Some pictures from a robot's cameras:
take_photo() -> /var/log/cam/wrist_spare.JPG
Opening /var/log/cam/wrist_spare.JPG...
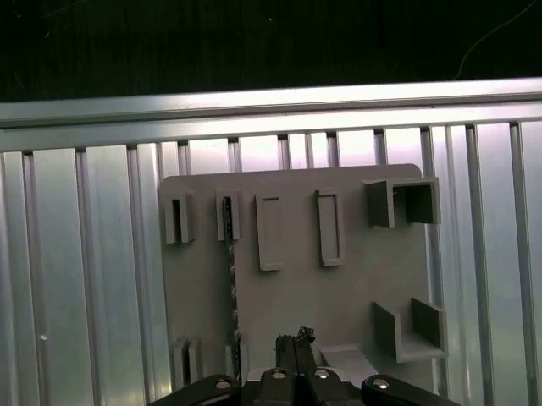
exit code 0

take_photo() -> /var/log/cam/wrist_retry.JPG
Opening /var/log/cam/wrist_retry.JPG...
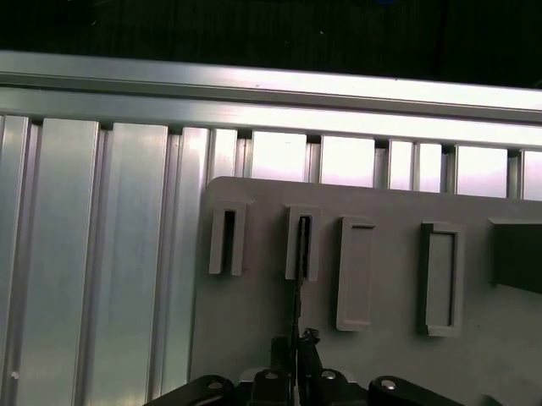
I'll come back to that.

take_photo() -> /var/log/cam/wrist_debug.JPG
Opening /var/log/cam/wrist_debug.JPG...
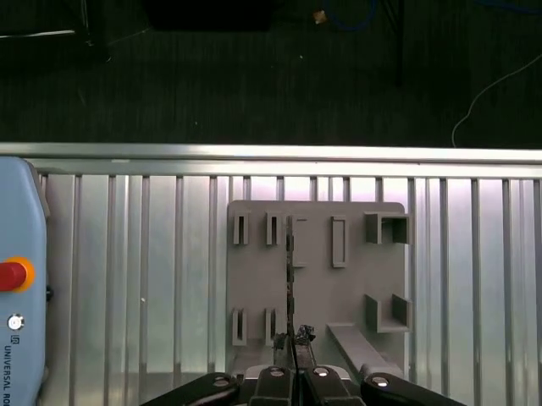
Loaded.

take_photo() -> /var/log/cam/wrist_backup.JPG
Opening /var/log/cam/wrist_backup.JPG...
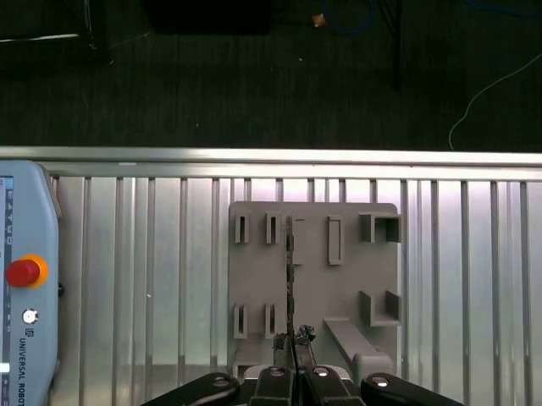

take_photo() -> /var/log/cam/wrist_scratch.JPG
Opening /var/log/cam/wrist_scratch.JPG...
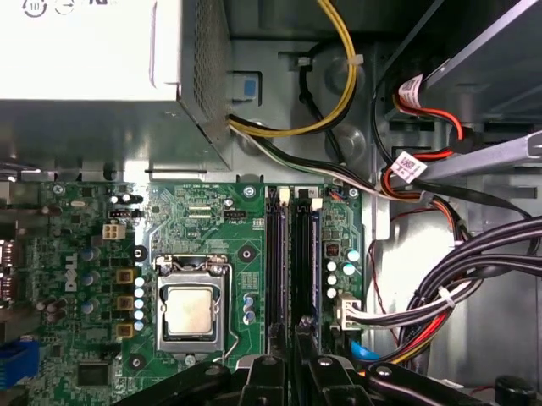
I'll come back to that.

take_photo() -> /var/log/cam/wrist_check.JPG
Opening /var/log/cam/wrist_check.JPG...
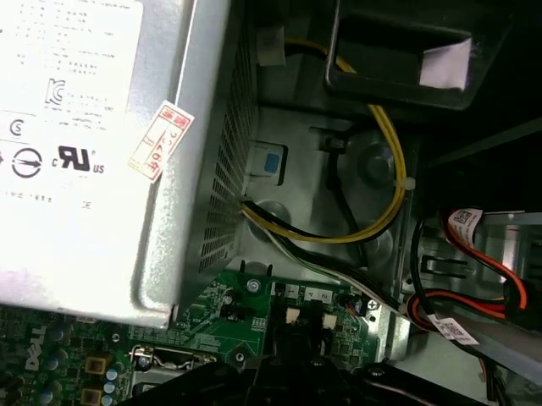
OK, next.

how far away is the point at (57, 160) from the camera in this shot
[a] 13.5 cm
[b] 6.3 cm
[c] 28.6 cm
b
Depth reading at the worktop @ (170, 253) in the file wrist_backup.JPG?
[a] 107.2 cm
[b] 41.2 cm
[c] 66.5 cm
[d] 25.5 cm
b
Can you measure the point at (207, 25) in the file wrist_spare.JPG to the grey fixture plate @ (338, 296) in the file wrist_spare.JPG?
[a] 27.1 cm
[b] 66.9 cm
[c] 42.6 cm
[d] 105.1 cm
d
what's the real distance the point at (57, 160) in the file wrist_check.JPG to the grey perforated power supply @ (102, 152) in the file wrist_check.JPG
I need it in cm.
0.9 cm
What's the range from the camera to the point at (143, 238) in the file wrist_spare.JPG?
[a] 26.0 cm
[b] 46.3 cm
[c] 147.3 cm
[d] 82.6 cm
a
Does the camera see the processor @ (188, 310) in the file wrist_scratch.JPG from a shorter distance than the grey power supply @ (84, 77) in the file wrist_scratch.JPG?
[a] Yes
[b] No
b
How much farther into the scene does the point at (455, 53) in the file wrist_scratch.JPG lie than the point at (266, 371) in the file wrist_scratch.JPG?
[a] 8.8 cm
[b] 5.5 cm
b
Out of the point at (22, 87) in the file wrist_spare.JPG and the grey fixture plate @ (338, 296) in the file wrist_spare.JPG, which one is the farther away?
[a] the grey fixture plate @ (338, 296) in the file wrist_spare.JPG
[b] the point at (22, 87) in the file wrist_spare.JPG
b
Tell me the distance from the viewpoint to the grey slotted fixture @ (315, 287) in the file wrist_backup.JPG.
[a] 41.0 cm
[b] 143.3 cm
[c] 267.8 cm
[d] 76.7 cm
a
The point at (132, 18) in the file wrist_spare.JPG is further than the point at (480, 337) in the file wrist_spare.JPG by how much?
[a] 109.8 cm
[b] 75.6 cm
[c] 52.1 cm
b
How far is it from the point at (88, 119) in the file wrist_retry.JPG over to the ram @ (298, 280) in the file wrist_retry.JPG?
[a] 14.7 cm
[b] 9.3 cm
a
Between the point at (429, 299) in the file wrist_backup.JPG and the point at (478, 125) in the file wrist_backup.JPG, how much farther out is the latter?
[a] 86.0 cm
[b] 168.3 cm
a
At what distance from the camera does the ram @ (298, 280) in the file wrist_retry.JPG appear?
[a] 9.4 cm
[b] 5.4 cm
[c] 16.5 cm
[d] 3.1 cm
c
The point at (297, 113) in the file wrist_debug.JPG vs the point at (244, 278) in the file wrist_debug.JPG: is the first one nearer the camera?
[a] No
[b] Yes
a
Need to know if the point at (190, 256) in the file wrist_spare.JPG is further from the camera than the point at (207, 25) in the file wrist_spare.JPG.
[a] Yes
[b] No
b
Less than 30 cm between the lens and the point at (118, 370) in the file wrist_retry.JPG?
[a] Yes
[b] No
a
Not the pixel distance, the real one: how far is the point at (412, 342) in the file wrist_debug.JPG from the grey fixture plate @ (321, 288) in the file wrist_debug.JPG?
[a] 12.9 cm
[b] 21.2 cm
a
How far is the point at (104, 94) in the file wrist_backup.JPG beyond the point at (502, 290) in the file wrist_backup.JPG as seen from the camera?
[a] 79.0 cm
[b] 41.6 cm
a
